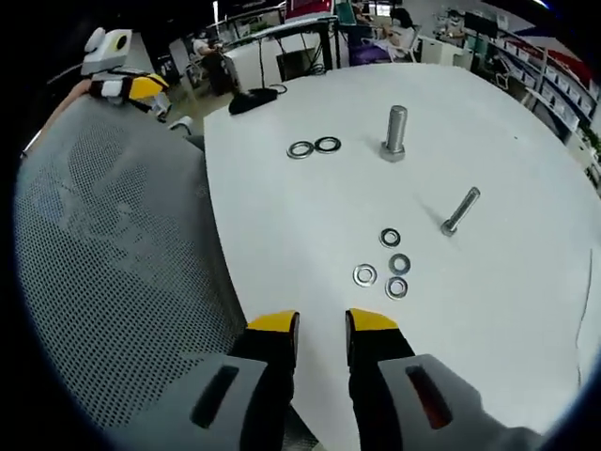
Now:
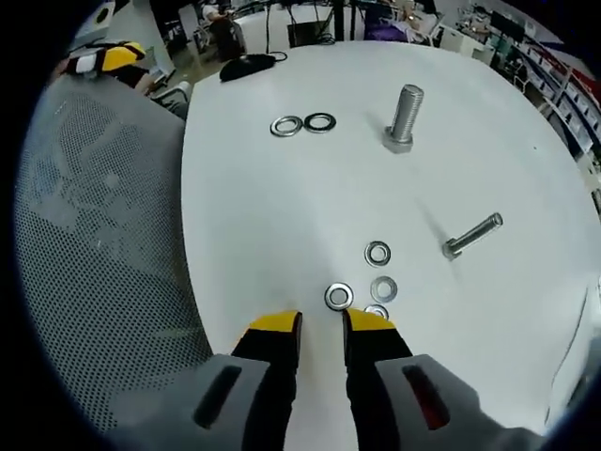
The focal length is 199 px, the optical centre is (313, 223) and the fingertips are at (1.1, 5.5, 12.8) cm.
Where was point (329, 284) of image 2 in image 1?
[354, 267]
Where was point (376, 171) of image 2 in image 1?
[378, 178]
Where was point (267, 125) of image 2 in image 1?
[283, 150]
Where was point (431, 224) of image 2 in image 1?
[429, 212]
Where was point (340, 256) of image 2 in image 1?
[356, 247]
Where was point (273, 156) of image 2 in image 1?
[292, 175]
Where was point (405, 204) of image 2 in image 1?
[404, 199]
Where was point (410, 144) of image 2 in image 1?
[403, 153]
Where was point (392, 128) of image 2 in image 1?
[386, 142]
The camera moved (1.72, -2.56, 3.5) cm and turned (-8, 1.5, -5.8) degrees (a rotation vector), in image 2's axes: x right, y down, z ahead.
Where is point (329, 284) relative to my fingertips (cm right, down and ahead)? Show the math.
In image 1: (354, 267)
Lens distortion: small
Without the rotation = (354, 267) rotated by (8, -1.5, 5.8) degrees = (345, 242)
Shift in y = 242 - 284 = -42 px
Pixels from centre = 242 - 223 = 19 px
Depth = (focal length × move down - pixels from centre × move ahead) / shift = (199 × (-2.56) - 19 × 3.5) / (-42) = (-509.44 - 66.5) / (-42) = -575.94 / (-42) = 13.7 cm
Right of the camera = (x - centre x) × depth / focal length = (329 - 313) × 13.7 / 199 = 1.1 cm
Down from the camera = (y - centre y) × depth / focal length = (284 - 223) × 13.7 / 199 = 4.2 cm
Offset = (right, down, depth) - fingertips = (1.1, 4.2, 13.7) - (1.1, 5.5, 12.8) = (0.0, -1.3, 0.9) cm
Would the fingertips close on that exact spot? maybe
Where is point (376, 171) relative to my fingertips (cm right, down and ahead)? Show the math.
In image 1: (378, 178)
Lens distortion: small
Without the rotation = (378, 178) rotated by (8, -1.5, 5.8) degrees = (381, 155)
Shift in y = 155 - 171 = -16 px
Pixels from centre = 155 - 223 = -68 px
Depth = (focal length × move down - pixels from centre × move ahead) / shift = (199 × (-2.56) - (-68) × 3.5) / (-16) = (-509.44 - (-238)) / (-16) = -271.44 / (-16) = 17.0 cm
Right of the camera ≈ 5.6 cm
Down from the camera ≈ -4.7 cm
Offset = (right, down, depth) - fingertips = (5.6, -4.7, 17.0) - (1.1, 5.5, 12.8) = (4.5, -10.2, 4.2) cm
Would the fingertips close on that exact spot? no
